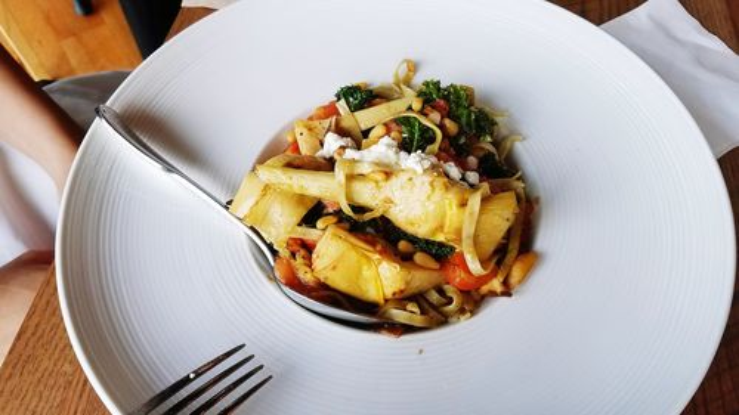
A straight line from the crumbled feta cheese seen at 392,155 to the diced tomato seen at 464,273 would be 5.8 centimetres long.
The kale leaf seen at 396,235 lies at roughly 45.7 centimetres from the camera.
